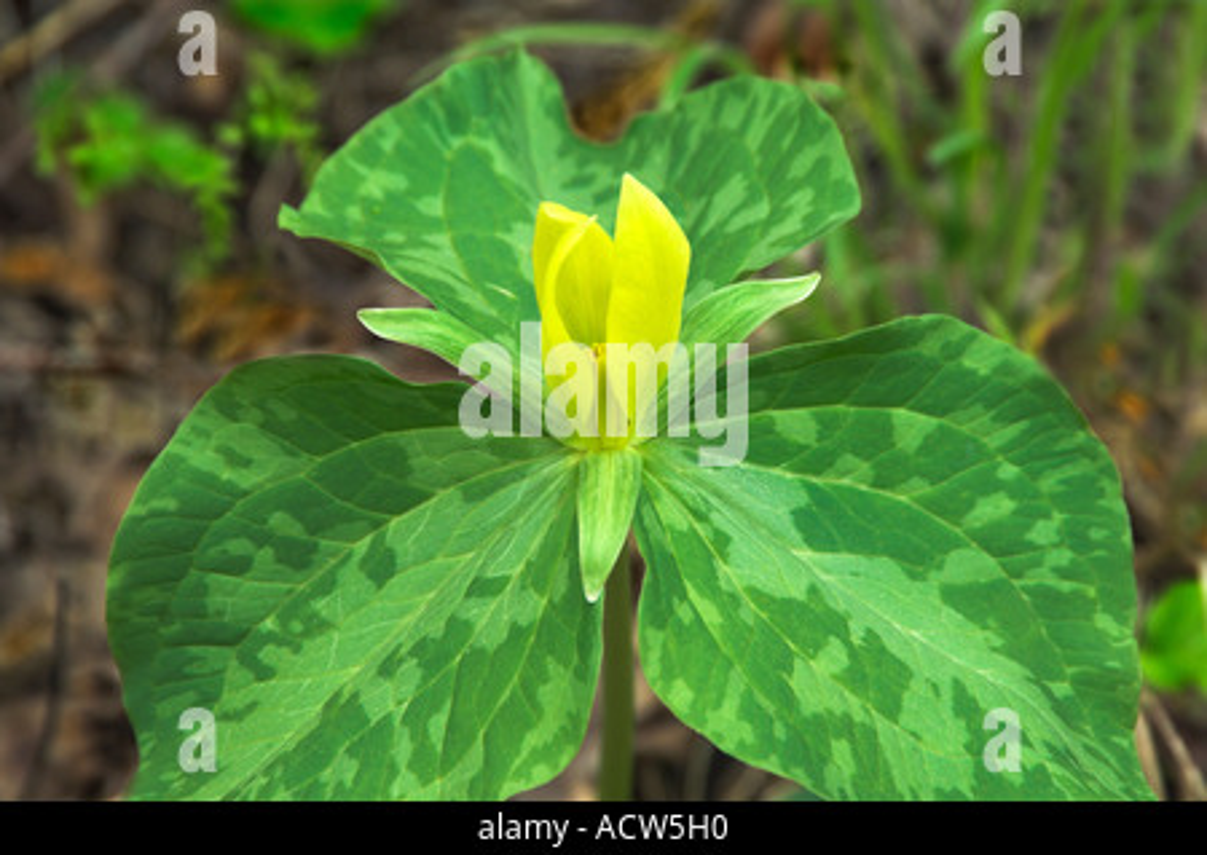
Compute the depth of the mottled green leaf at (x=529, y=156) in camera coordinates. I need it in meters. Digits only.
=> 0.350
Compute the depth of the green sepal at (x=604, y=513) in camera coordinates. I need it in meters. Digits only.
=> 0.285
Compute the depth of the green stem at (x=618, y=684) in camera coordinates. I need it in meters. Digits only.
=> 0.332
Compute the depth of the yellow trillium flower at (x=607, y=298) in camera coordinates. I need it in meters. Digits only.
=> 0.290
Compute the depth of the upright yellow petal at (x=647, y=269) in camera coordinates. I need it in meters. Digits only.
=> 0.284
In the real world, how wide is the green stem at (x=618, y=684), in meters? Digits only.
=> 0.005
